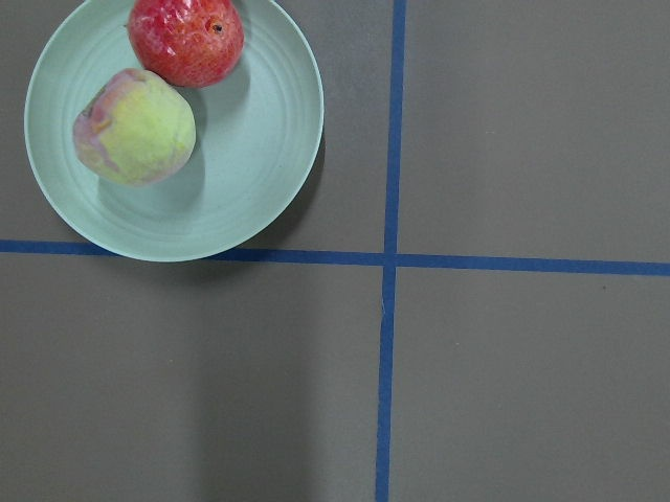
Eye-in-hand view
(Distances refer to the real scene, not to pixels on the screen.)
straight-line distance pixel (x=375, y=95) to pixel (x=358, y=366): 22.0 centimeters
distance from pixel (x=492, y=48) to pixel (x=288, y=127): 18.0 centimeters
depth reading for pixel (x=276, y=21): 37.6 centimeters
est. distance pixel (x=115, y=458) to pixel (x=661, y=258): 46.1 centimeters
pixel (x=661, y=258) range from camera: 38.1 centimeters
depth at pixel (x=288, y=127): 38.4 centimeters
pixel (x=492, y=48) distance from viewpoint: 39.5 centimeters
